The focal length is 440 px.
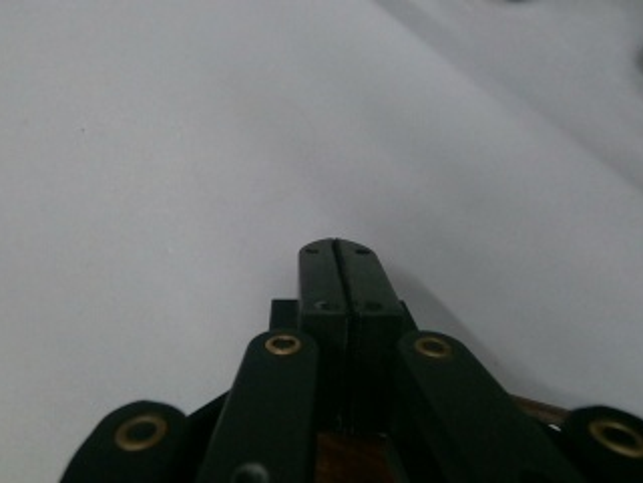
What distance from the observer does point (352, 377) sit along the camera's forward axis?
0.250ft

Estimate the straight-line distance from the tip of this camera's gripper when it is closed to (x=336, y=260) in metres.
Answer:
0.021

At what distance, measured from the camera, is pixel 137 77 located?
0.150m

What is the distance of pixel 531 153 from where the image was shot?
0.131 m

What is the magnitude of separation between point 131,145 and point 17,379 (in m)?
0.079

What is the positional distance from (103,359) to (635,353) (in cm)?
13.9

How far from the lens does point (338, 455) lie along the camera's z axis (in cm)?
8.2

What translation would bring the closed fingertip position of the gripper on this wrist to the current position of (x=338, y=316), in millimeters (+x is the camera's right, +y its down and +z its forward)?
(2, 6, -40)

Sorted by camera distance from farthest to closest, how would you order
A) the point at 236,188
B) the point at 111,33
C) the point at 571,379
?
the point at 111,33 → the point at 236,188 → the point at 571,379

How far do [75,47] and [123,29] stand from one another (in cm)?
1.9

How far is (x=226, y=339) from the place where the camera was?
0.119 metres

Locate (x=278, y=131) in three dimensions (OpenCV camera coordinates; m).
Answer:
(-0.014, -0.035, 0.139)

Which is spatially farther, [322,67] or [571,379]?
[322,67]

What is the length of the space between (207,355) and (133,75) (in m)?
0.102

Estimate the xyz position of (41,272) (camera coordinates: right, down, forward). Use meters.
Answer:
(-0.087, 0.010, 0.129)

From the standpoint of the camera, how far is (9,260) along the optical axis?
0.428 ft

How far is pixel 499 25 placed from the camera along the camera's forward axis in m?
0.146

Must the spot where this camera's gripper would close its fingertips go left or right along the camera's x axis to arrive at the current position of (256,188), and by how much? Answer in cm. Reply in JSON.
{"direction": "left", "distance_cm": 2.0}

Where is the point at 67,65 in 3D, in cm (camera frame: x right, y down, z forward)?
(-9.4, -6.5, 15.4)

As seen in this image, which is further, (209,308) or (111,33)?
(111,33)

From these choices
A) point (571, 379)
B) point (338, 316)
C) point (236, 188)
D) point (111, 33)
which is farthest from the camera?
point (111, 33)

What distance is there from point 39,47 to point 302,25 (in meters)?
0.101

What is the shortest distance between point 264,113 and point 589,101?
3.87 inches

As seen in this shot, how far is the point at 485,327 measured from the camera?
116mm

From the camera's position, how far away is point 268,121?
0.140m

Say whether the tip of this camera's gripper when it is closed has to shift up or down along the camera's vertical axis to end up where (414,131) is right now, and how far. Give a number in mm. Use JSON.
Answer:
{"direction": "up", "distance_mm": 40}

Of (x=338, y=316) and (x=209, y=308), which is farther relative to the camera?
(x=209, y=308)
